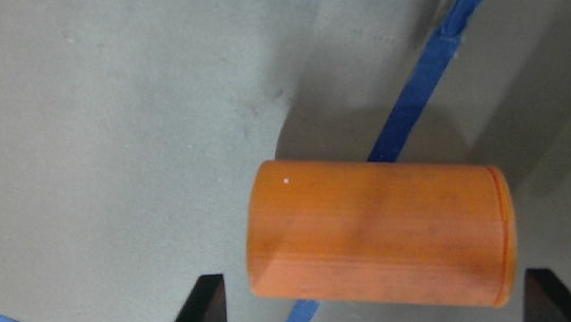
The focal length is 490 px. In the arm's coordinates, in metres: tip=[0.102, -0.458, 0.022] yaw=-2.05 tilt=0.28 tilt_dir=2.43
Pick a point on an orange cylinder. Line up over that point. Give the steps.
Orange cylinder: pixel (358, 231)
Where the gripper would land: (370, 281)
Error right in the picture ≈ -0.004 m
Error up in the picture ≈ 0.023 m
Picture right, in the arm's axes = (cos(yaw), sin(yaw)) = (cos(-2.05), sin(-2.05)) = (-0.461, -0.887)
Picture up, in the arm's axes = (-sin(yaw), cos(yaw)) = (0.887, -0.461)
Move = error right · picture right + error up · picture up = -0.004 · (-0.461, -0.887) + 0.023 · (0.887, -0.461) = (0.022, -0.007) m
Target = tip + move = (0.102, -0.458) + (0.022, -0.007) = (0.124, -0.465) m
Length of the move = √(0.022² + (-0.007)²) = 0.023 m
Already lined up (within 0.02 m)? 0.023 ≥ 0.02, so no
